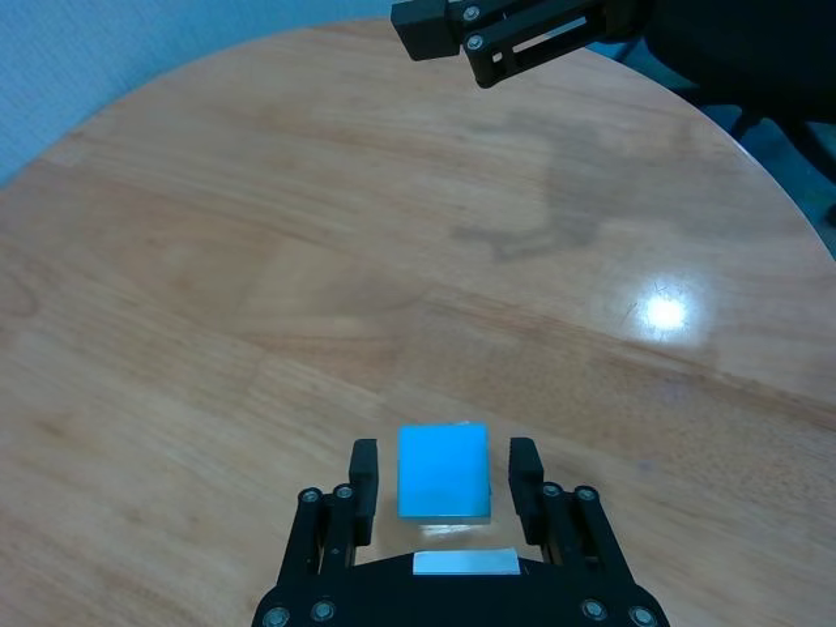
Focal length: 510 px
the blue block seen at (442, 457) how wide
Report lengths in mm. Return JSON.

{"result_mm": 29}

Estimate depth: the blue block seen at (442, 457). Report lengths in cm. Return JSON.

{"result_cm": 16.8}

